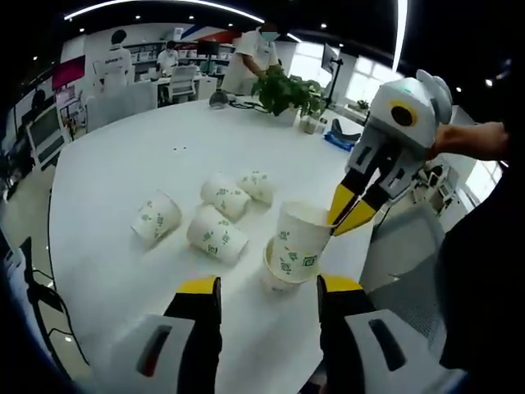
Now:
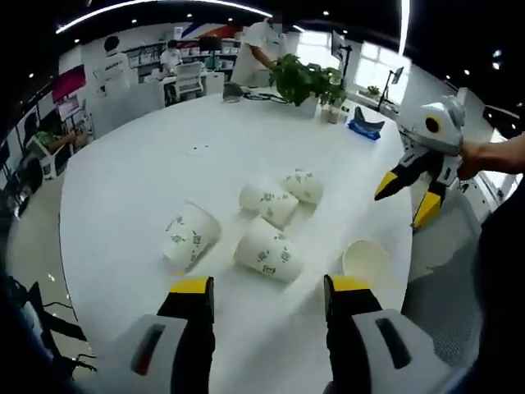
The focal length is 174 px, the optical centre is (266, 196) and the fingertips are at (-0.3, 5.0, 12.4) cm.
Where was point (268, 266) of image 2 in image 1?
[211, 245]
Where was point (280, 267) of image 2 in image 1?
[223, 248]
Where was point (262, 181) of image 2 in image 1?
[220, 179]
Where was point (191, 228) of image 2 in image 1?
[157, 211]
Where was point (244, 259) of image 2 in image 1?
[196, 240]
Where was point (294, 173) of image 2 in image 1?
[251, 174]
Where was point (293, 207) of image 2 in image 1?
[244, 202]
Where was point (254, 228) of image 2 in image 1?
[203, 213]
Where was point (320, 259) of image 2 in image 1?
[265, 250]
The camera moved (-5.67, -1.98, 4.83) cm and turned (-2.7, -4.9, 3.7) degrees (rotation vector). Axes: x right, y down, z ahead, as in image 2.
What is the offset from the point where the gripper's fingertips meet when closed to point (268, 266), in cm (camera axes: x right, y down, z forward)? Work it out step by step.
Match in image 1: (211, 245)
Lens distortion: too large to triangulate
Depth ≈ 20.0 cm
Right of the camera ≈ 0.3 cm
Down from the camera ≈ 8.5 cm
From the fingertips = (right, down, depth) − fingertips = (0.3, 8.5, 20.0) − (-0.3, 5.0, 12.4) = (0.6, 3.5, 7.6) cm
Between the fingers? no
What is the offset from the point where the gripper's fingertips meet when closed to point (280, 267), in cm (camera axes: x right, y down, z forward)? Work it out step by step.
Match in image 1: (223, 248)
Lens distortion: too large to triangulate
Depth ≈ 19.8 cm
Right of the camera ≈ 1.8 cm
Down from the camera ≈ 8.6 cm
From the fingertips = (right, down, depth) − fingertips = (1.8, 8.6, 19.8) − (-0.3, 5.0, 12.4) = (2.1, 3.6, 7.4) cm
Between the fingers? no
